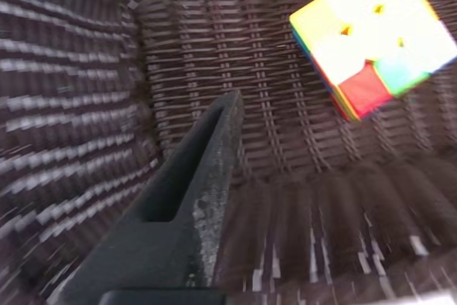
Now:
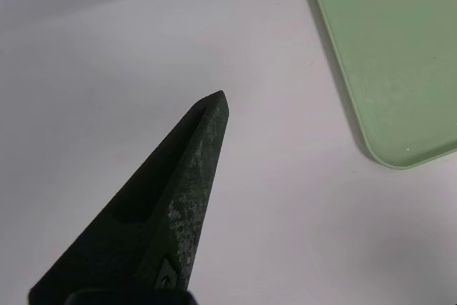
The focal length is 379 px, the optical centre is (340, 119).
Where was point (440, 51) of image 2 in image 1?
out of view
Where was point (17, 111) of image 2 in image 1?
out of view
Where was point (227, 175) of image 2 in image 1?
out of view
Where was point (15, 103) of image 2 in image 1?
out of view
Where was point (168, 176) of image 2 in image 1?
on the gripper
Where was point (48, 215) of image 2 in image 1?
out of view
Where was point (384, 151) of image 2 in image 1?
out of view
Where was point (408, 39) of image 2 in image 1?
out of view
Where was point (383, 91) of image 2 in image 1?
out of view
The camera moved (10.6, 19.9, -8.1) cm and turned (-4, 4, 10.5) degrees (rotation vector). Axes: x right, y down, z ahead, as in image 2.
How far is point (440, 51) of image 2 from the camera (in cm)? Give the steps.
Match in image 1: out of view, so can't triangulate
Estimated depth ≈ 35.2 cm
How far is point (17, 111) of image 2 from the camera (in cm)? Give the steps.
Match in image 1: out of view, so can't triangulate
Estimated depth ≈ 31.5 cm
